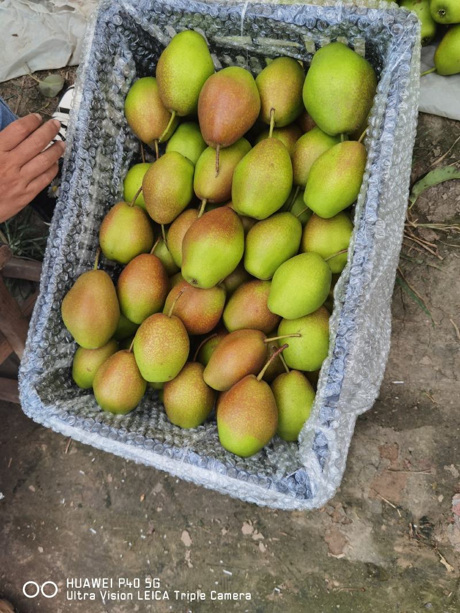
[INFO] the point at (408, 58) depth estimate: 63.2 centimeters
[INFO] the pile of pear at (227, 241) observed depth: 67.3 centimeters
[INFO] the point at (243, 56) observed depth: 75.5 centimeters
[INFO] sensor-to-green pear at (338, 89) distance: 64.9 centimeters
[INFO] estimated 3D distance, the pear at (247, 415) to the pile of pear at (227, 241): 18.3 centimeters
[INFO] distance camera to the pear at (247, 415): 65.9 centimeters
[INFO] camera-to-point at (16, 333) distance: 93.2 centimeters
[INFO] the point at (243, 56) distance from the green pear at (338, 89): 16.1 centimeters
